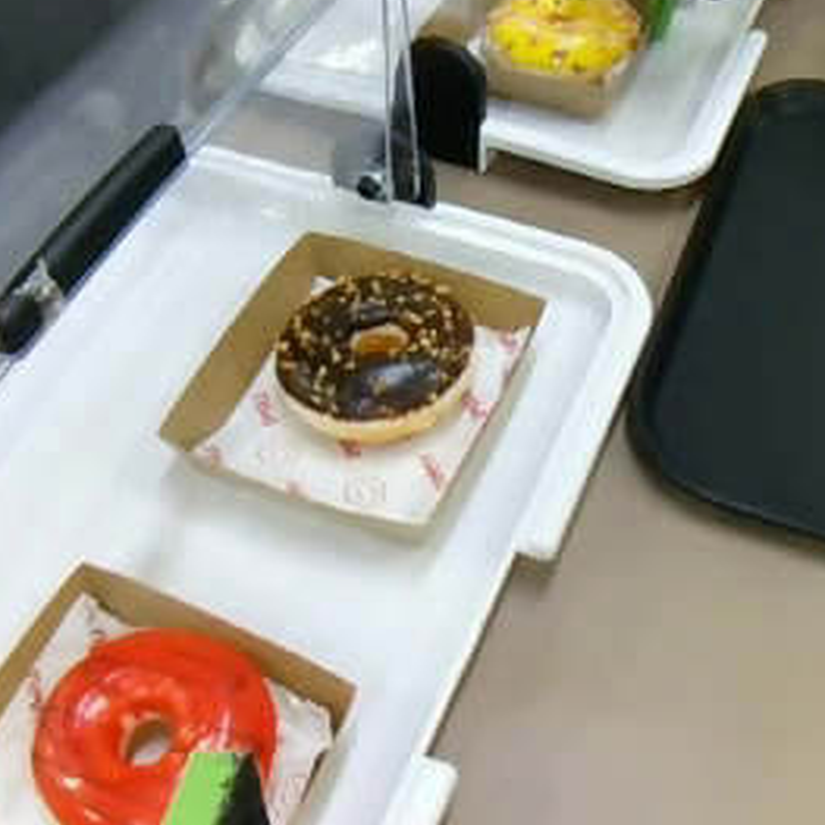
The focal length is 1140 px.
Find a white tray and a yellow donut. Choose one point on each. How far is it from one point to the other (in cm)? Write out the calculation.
White tray: pixel (54, 478), depth ≈ 49.6 cm
Yellow donut: pixel (550, 26), depth ≈ 68.2 cm
Offset in the image plane ≈ 36.0 cm
Depth offset = 68.2 - 49.6 = 18.6 cm
Straight-line distance = sqrt(offset in the image plane^2 + depth offset^2) = sqrt(36.0^2 + 18.6^2) = 40.5 cm
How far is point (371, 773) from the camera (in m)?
0.412
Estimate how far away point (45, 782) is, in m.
0.383
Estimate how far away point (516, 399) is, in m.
0.526
